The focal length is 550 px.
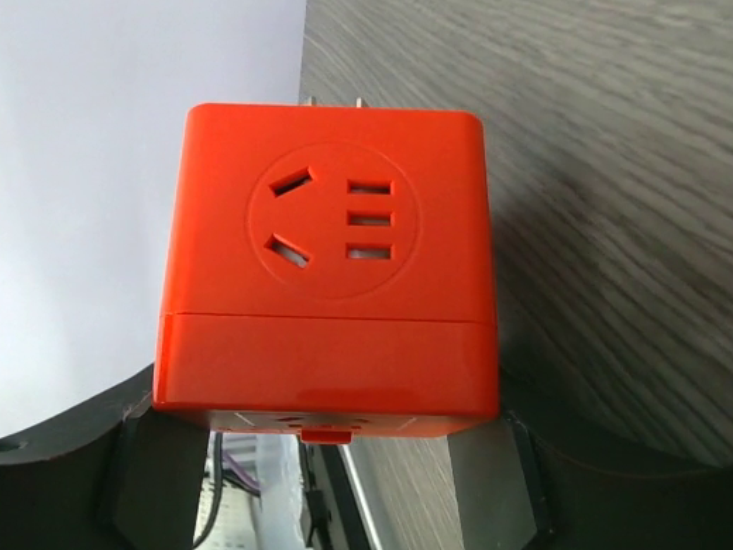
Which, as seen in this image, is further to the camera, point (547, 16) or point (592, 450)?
point (547, 16)

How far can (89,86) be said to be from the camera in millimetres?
362

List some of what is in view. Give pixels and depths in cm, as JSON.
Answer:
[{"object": "socket cube", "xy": [327, 275], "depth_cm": 9.6}]

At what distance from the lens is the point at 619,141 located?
100 millimetres

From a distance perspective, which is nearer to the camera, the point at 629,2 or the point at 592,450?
the point at 592,450

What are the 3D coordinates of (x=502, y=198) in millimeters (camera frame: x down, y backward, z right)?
(-19, -136, 33)

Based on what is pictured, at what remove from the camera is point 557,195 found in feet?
0.383

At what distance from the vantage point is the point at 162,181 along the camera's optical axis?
0.415 metres

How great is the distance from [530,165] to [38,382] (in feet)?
1.684

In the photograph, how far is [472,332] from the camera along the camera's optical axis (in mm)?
94

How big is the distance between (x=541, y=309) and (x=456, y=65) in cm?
7.5

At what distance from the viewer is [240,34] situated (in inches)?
14.50

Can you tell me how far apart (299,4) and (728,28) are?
33.5 cm

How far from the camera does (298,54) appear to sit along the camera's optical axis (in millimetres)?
387

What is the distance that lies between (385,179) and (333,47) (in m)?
0.195

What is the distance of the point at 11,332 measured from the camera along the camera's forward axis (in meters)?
0.452

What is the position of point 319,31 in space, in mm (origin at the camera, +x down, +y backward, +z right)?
(-129, -293, -25)
